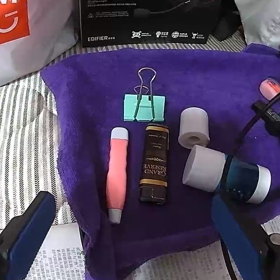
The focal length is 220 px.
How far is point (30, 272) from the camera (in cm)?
13.6
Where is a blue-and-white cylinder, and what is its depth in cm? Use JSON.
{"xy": [227, 178], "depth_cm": 16.4}
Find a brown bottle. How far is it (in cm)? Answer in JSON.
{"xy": [154, 163], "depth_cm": 19.0}
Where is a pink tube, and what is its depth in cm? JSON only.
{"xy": [118, 172], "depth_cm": 18.1}
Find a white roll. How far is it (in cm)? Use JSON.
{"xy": [194, 128], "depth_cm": 19.6}
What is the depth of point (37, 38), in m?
0.210
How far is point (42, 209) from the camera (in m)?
0.093
